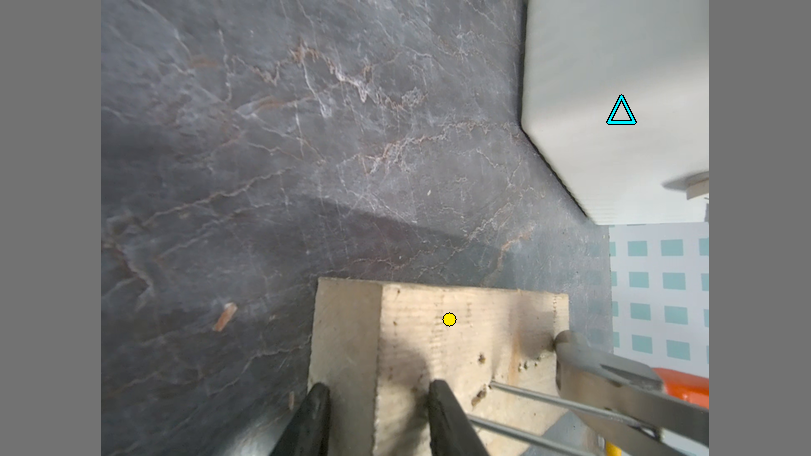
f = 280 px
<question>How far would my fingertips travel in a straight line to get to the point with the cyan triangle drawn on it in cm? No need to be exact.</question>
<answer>About 26 centimetres.</answer>
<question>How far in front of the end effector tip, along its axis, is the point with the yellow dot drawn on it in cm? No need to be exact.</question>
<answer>About 2 centimetres.</answer>
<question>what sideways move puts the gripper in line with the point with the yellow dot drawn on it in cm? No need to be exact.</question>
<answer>Right: 3 centimetres.</answer>
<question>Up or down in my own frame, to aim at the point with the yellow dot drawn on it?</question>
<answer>Up.</answer>
